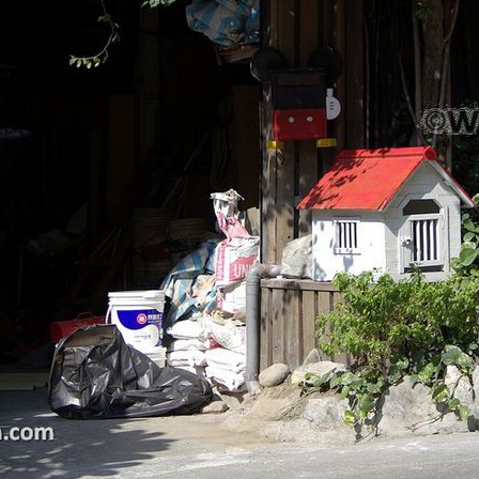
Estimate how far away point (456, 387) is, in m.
7.320
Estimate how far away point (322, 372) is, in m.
7.820
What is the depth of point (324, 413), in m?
7.438
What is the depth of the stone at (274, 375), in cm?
807.8
